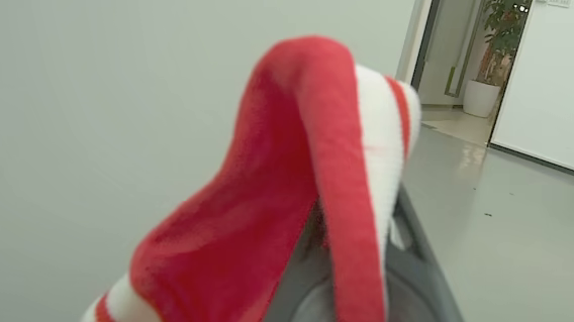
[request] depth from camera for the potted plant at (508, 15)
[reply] Roughly 405.8 centimeters.
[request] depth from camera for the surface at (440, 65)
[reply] Roughly 439.9 centimeters.
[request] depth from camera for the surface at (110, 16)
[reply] Roughly 67.7 centimeters.
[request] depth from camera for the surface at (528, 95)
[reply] Roughly 348.5 centimeters.
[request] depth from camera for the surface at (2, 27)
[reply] Roughly 59.2 centimeters.
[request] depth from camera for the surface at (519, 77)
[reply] Roughly 350.5 centimeters.
